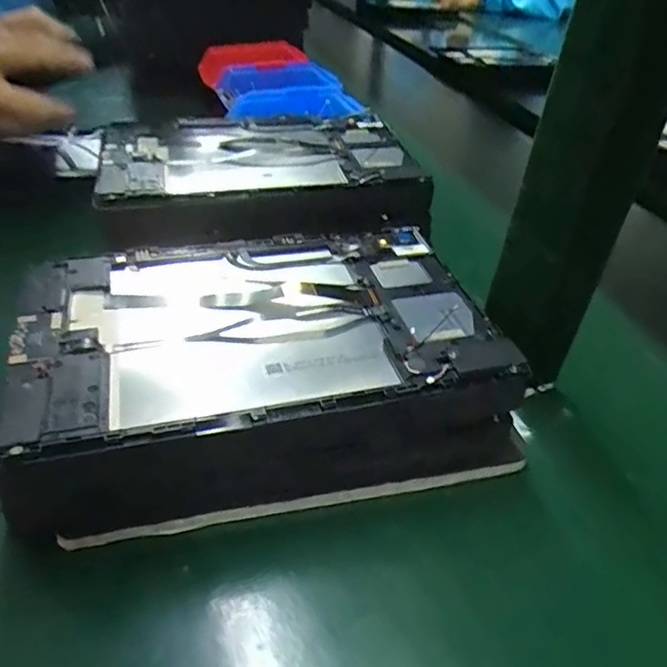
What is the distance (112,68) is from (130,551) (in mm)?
462

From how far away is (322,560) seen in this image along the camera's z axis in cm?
31.3

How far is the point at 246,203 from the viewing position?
40.0cm

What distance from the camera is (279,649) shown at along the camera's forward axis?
238 mm

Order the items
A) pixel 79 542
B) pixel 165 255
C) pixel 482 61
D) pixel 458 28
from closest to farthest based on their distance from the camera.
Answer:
pixel 79 542
pixel 165 255
pixel 482 61
pixel 458 28

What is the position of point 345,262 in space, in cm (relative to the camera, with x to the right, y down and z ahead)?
(0.7, -4.3, 35.0)

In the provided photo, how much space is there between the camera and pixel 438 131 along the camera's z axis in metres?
1.24

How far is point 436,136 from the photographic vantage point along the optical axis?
1.25m

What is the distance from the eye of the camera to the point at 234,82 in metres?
0.72

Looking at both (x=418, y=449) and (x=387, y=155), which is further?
(x=387, y=155)

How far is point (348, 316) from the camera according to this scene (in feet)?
1.02

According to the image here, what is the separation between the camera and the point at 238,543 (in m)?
0.29

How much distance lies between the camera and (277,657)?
23.5 centimetres

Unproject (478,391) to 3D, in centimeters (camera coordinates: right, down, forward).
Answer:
(7.0, 2.8, 28.0)

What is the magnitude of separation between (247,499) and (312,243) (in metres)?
0.17

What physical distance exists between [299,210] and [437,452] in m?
0.21

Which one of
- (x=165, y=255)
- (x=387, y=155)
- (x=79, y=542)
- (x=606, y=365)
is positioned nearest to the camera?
(x=79, y=542)

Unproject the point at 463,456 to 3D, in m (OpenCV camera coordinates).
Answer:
(0.068, 0.065, 0.304)

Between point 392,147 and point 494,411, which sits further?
point 392,147

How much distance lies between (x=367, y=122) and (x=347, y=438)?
354mm

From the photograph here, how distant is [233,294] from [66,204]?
39.2cm

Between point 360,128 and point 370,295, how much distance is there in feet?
0.85

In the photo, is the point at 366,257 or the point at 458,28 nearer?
the point at 366,257
